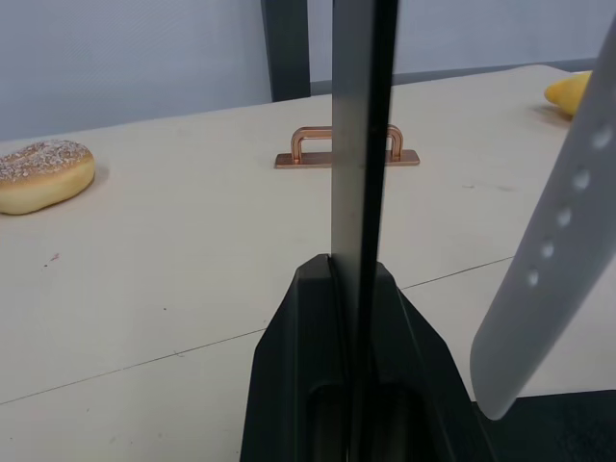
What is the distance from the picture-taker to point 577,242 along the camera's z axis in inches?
2.73

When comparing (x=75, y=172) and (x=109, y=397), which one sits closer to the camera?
(x=109, y=397)

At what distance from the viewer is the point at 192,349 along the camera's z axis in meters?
0.185

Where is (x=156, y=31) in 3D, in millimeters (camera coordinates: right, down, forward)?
(-236, -315, 591)

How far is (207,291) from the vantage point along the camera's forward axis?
22.0 cm

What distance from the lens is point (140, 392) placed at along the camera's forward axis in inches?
6.57

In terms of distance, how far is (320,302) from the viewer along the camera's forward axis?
7.2cm

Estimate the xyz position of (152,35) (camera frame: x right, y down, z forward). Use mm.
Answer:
(-243, -309, 591)

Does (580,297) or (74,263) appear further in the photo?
(74,263)

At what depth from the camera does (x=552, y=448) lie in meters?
0.133

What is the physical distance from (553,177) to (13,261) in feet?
1.006

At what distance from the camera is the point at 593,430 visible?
0.140m

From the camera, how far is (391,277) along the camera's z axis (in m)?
0.079

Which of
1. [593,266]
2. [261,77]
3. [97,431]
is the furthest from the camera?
[261,77]

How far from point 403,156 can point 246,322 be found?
0.229 m

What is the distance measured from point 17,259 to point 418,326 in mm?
286

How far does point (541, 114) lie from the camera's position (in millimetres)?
441

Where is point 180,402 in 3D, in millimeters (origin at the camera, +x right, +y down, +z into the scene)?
(-54, 74, 162)

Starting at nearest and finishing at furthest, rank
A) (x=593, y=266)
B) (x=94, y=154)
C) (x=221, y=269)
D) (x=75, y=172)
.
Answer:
(x=593, y=266) → (x=221, y=269) → (x=75, y=172) → (x=94, y=154)

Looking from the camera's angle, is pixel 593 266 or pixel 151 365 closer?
pixel 593 266

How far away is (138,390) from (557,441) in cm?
17.0

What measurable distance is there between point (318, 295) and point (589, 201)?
0.172 feet

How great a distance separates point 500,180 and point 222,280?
24.2cm
